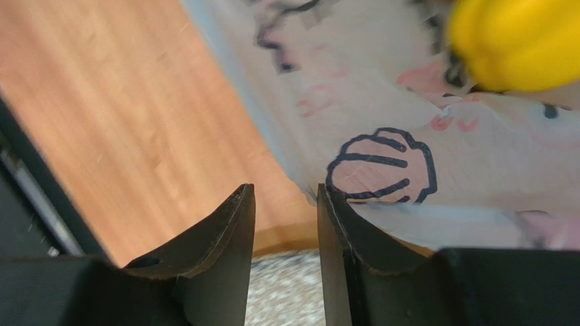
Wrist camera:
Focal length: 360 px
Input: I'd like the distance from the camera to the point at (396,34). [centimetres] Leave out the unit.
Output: 17.3
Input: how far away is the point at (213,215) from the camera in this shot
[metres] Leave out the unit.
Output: 0.109
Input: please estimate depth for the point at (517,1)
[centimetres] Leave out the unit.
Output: 13.0
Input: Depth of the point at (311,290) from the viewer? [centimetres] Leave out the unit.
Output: 24.1
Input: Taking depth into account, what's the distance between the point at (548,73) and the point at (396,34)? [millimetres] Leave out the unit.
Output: 66
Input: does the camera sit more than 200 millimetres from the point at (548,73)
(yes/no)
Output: No
